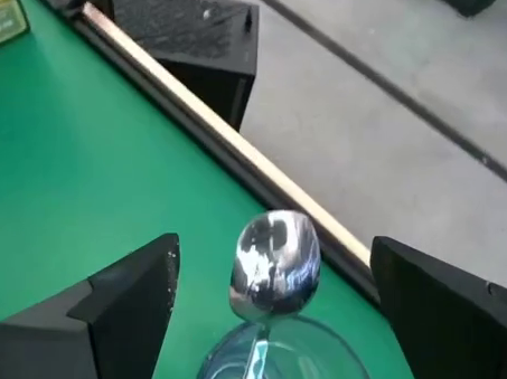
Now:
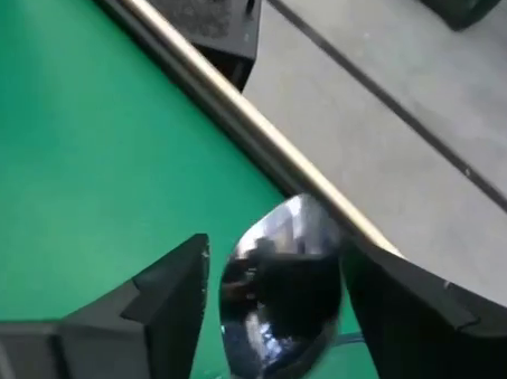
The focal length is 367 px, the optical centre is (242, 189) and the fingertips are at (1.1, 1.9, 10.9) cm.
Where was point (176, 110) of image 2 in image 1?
[175, 144]
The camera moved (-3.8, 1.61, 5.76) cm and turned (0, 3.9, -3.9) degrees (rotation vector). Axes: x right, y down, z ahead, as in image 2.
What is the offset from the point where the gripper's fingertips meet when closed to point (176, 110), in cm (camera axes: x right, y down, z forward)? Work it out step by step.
Match in image 1: (175, 144)
Lens distortion: small
Corrected for the turn = (175, 144) rotated by (0, -3.9, 3.9) degrees = (152, 138)
Shift in y = 138 - 110 = 28 px
Pixels from centre = 138 - 189 = -51 px
Depth = (focal length × move down - pixels from centre × move ahead) / shift = (367 × 1.61 - (-51) × 5.76) / 28 = (590.87 - (-293.76)) / 28 = 884.63 / 28 = 31.6 cm
Right of the camera = (x - centre x) × depth / focal length = (176 - 242) × 31.6 / 367 = -5.7 cm
Down from the camera = (y - centre y) × depth / focal length = (110 - 189) × 31.6 / 367 = -6.8 cm
Offset = (right, down, depth) - fingertips = (-5.7, -6.8, 31.6) - (1.1, 1.9, 10.9) = (-6.8, -8.7, 20.7) cm
Between the fingers? no
